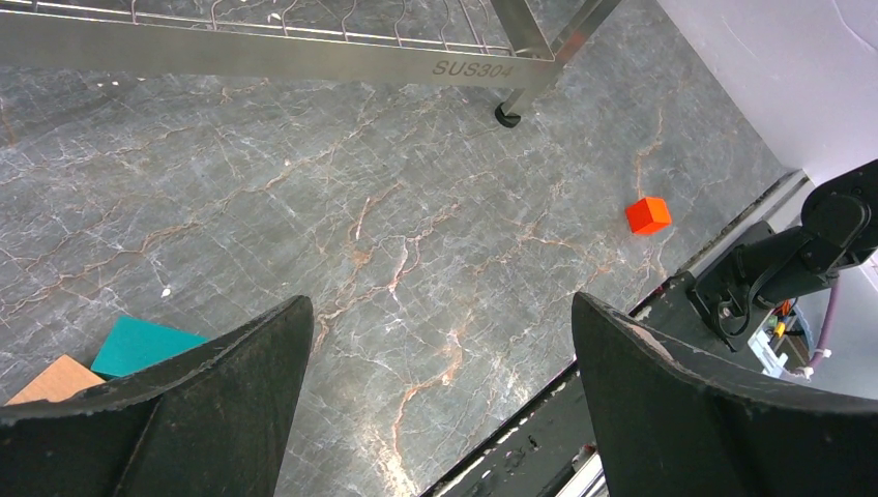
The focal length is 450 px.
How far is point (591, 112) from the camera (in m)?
0.463
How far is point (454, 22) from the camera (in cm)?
42.2
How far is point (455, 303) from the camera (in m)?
0.299
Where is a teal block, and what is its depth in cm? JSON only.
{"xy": [145, 344], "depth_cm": 19.3}
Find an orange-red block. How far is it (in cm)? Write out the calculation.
Location: (647, 215)
Edges: (641, 198), (654, 233)
Size in pixels = √((654 - 641)² + (233 - 198)²) = 37 px
Actual size ≈ 3.5 cm
Distance from the camera = focal length · actual size / size in pixels = 450 · 3.5 / 37 = 42.6 cm
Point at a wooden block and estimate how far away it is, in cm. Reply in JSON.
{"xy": [53, 382], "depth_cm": 17.6}
